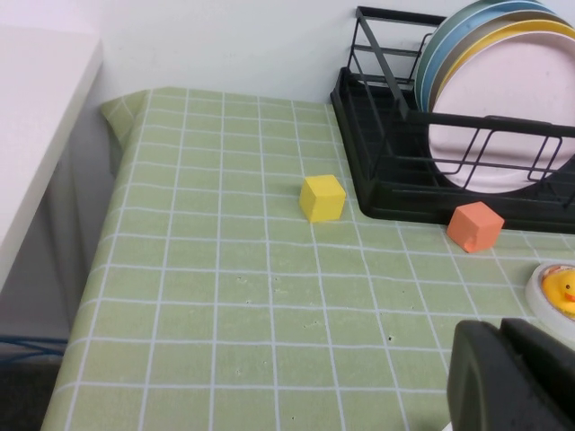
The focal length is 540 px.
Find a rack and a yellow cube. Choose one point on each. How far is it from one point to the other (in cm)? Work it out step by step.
Rack: pixel (400, 184), depth ≈ 59.8 cm
Yellow cube: pixel (322, 197), depth ≈ 57.6 cm
Difference across the image ≈ 8.9 cm
Depth difference = 59.8 − 57.6 = 2.2 cm
Straight-line distance = √(difference across the image² + depth difference²) = √(8.9² + 2.2²) = 9.2 cm
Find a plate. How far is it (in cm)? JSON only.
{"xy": [522, 76], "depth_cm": 61.3}
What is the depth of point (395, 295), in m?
0.522
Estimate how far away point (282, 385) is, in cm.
42.8
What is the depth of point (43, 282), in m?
1.151
